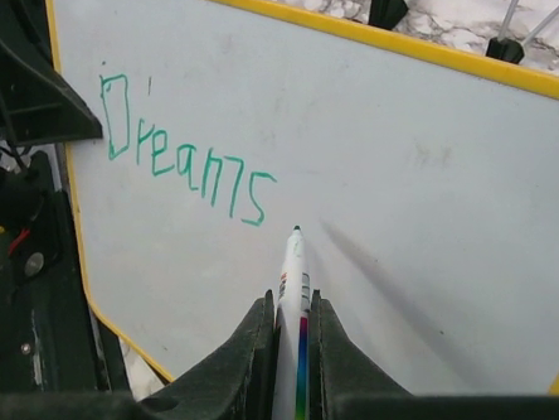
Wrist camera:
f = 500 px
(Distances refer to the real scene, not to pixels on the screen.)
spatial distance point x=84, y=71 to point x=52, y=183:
14.7 inches
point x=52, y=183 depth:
25.8 inches
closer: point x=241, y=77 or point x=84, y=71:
Point x=241, y=77
